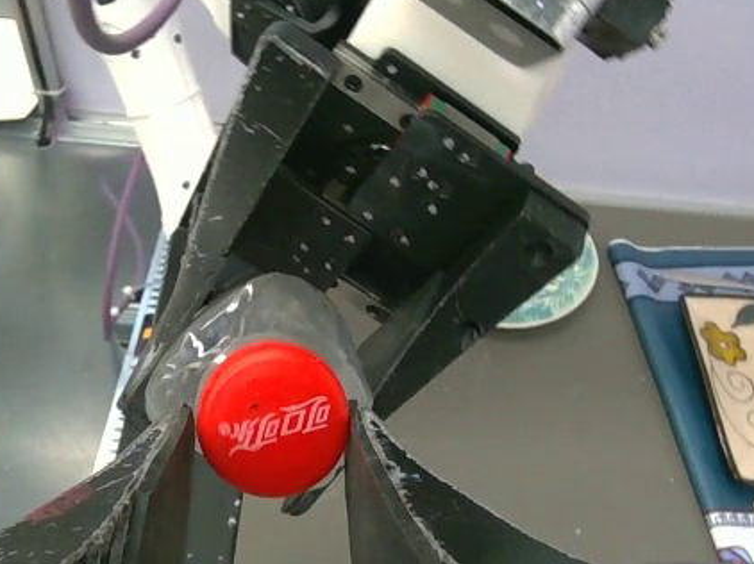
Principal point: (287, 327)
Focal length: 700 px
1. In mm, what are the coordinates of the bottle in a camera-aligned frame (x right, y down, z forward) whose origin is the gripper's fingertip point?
0, -12, -16
